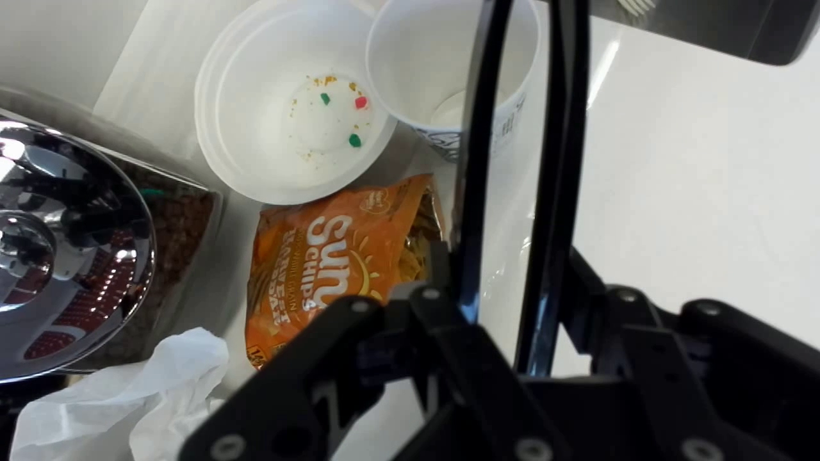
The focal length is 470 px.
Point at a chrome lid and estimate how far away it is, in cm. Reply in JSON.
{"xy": [84, 269], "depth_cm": 24.2}
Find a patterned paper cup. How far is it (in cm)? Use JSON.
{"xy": [410, 70], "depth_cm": 28.9}
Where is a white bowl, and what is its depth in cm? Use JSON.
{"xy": [244, 122], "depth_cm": 36.0}
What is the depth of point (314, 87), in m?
0.378
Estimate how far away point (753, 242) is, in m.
0.292
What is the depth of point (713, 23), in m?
0.320
